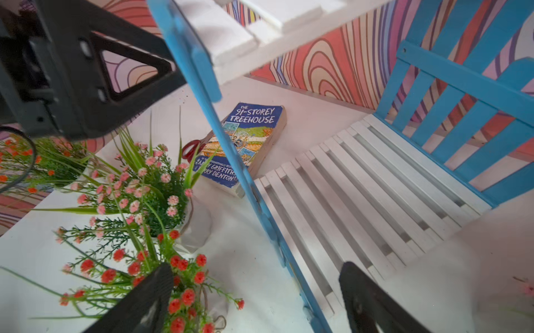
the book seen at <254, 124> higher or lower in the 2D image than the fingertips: Higher
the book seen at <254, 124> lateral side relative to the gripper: Left
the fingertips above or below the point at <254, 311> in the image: Above
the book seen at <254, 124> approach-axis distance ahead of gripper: 0.340 metres
